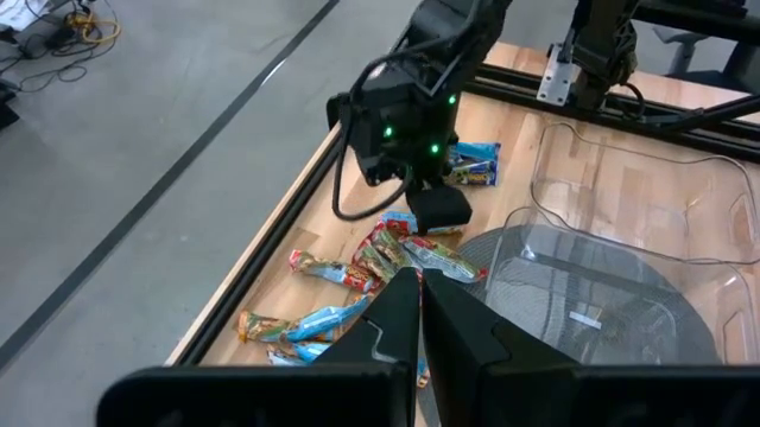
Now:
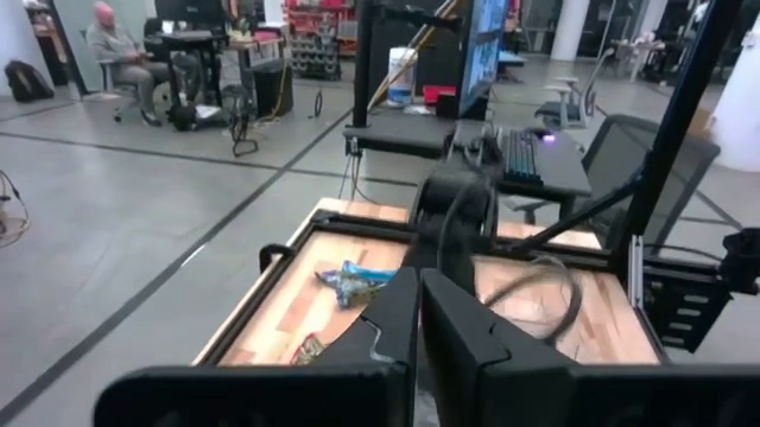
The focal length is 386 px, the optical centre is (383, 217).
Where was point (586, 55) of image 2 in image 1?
out of view
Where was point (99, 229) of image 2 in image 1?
[182, 37]
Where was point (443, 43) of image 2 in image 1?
out of view
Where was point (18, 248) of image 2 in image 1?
[116, 53]
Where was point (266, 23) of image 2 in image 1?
out of view
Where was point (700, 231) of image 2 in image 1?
out of view
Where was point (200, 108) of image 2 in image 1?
out of view
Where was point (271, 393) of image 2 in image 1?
on the gripper
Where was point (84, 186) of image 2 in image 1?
out of view
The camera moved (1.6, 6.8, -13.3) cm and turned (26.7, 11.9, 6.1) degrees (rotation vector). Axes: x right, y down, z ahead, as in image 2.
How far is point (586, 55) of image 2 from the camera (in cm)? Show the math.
Match in image 1: out of view, so can't triangulate
Depth ~ 431.3 cm
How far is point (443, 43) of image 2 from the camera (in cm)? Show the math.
Match in image 1: out of view, so can't triangulate
Depth ~ 132.4 cm
